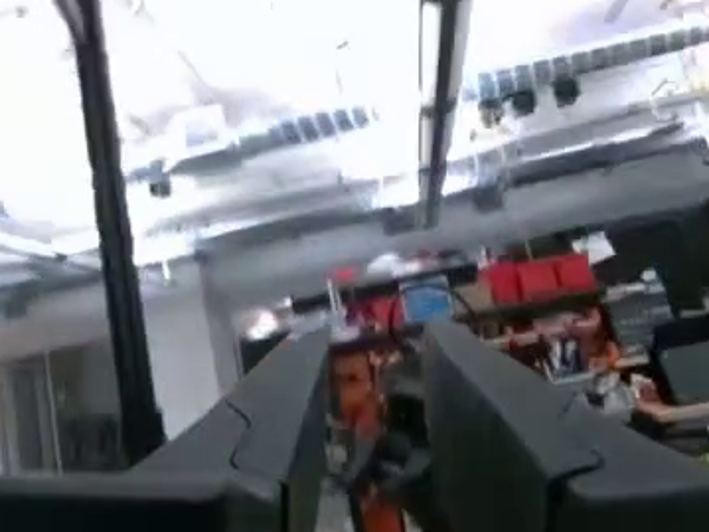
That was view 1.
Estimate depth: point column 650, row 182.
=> Relative to the camera, point column 650, row 182 sits at a depth of 4.58 meters.
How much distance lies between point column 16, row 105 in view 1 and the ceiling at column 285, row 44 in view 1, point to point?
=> Measured in 3D, the distance from point column 16, row 105 in view 1 to the ceiling at column 285, row 44 in view 1 is 1.42 meters.
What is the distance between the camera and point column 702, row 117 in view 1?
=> The camera is separated from point column 702, row 117 in view 1 by 4.40 meters.
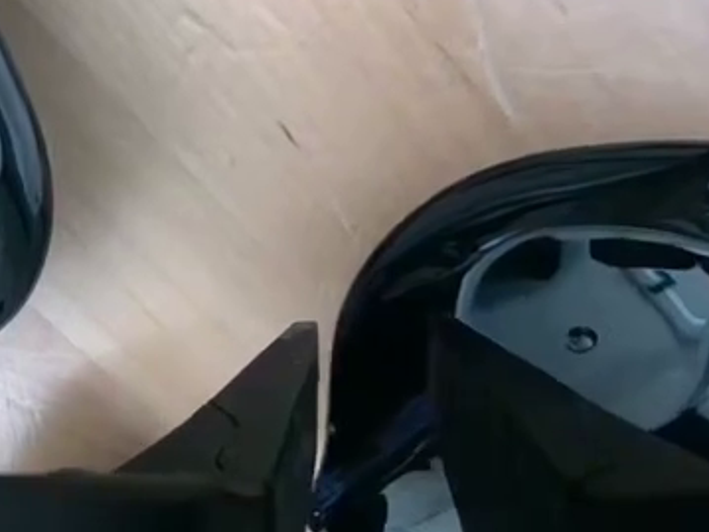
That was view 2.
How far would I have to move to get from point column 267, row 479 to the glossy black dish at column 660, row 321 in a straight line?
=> The 3D distance between point column 267, row 479 and the glossy black dish at column 660, row 321 comes to 0.06 meters.
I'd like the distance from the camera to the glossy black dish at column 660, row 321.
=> Seen from the camera, the glossy black dish at column 660, row 321 lies at a depth of 0.10 meters.
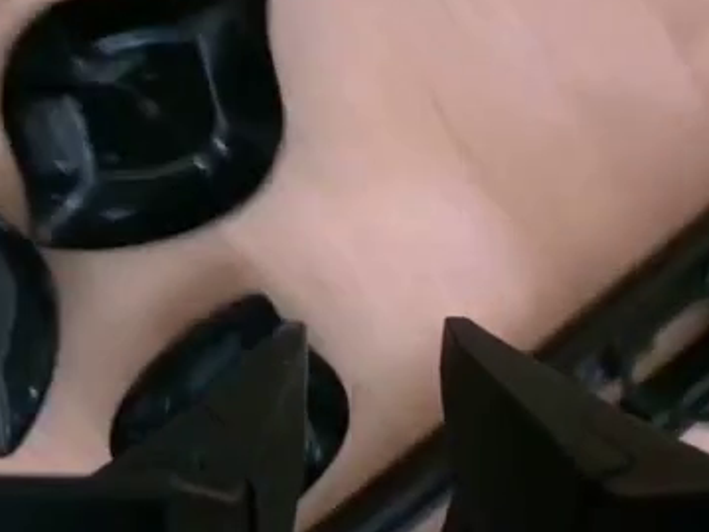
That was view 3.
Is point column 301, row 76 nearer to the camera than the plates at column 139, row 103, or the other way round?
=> In the depth comparison of the plates at column 139, row 103 and point column 301, row 76, the closer one is the plates at column 139, row 103.
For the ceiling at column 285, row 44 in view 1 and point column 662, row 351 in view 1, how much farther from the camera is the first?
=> From the camera, the ceiling at column 285, row 44 in view 1 is more distant than point column 662, row 351 in view 1 by 0.87 meters.
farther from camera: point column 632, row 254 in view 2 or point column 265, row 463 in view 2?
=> Of point column 632, row 254 in view 2 and point column 265, row 463 in view 2, the one with the larger depth is point column 632, row 254 in view 2.
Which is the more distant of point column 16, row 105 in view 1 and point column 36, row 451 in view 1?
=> Of point column 16, row 105 in view 1 and point column 36, row 451 in view 1, the more remote from the camera is point column 36, row 451 in view 1.
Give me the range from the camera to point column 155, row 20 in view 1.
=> The depth of point column 155, row 20 in view 1 is 2.86 meters.
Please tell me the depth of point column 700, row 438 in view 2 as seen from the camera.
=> The range from the camera to point column 700, row 438 in view 2 is 0.10 meters.
